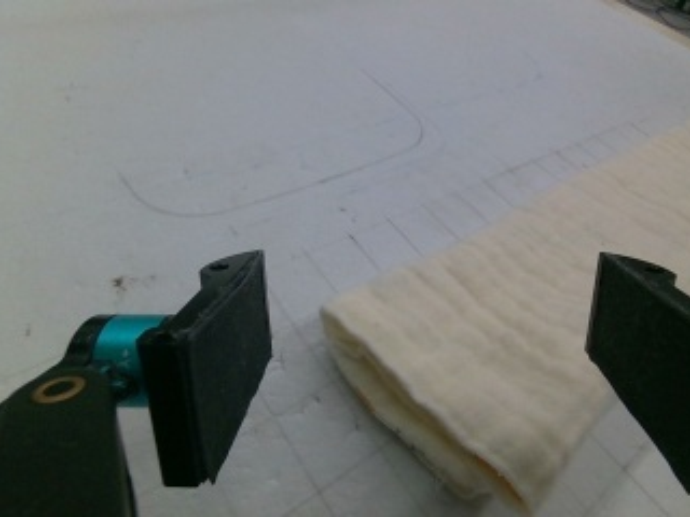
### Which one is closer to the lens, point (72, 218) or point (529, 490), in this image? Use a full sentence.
Of point (72, 218) and point (529, 490), nearest the camera position is point (529, 490).

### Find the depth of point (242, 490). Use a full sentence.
Along the camera's viewing axis, point (242, 490) is 122 mm out.

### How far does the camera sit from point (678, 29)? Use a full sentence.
The range from the camera to point (678, 29) is 2457 mm.

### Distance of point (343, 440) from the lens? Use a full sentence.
From where the picture was taken, point (343, 440) is about 133 mm away.

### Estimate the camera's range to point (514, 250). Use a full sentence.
In camera coordinates, point (514, 250) has a depth of 163 mm.

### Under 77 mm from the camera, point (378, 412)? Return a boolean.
False

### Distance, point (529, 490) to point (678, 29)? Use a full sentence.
Going straight from point (529, 490) to point (678, 29) covers 3265 mm.

